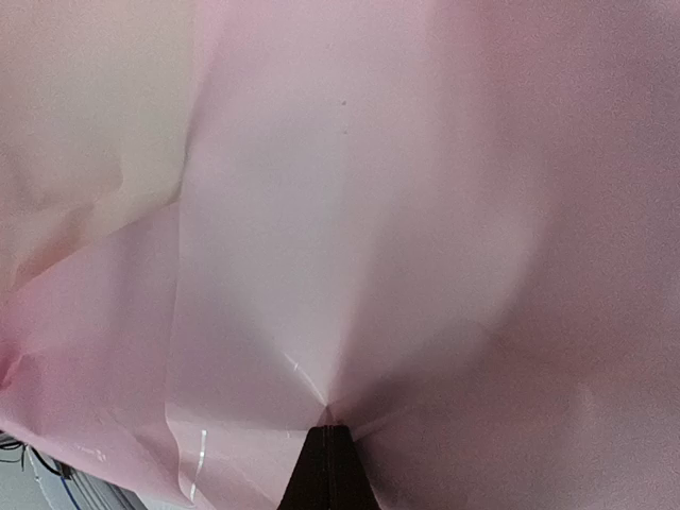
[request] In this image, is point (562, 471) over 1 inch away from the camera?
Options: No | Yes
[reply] Yes
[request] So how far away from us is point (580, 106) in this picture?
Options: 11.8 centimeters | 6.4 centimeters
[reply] 6.4 centimeters
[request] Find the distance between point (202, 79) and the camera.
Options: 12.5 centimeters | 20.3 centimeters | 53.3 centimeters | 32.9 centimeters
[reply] 12.5 centimeters
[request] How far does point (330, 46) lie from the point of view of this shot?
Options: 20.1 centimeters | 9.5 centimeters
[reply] 9.5 centimeters
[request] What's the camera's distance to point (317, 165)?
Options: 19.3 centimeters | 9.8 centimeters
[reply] 9.8 centimeters
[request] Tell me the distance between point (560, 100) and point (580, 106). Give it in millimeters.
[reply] 5 millimeters
